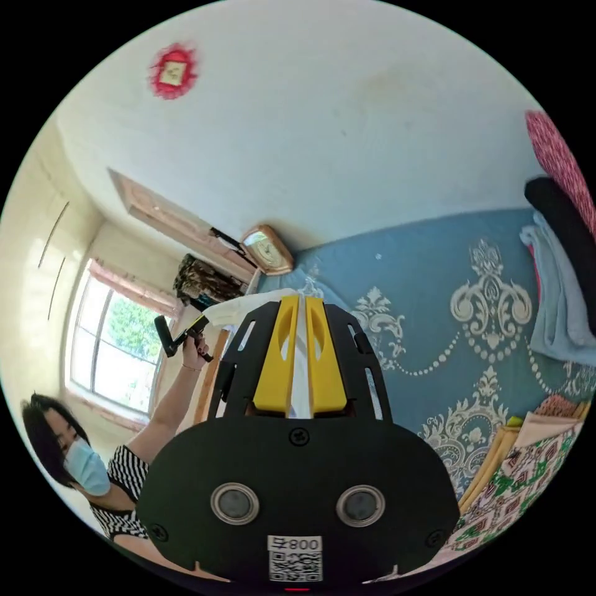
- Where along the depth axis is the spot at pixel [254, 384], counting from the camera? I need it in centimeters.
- 6.5 centimeters, roughly.
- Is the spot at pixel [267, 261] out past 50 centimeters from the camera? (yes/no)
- Yes.
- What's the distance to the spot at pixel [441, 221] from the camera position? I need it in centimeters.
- Close to 43.4 centimeters.
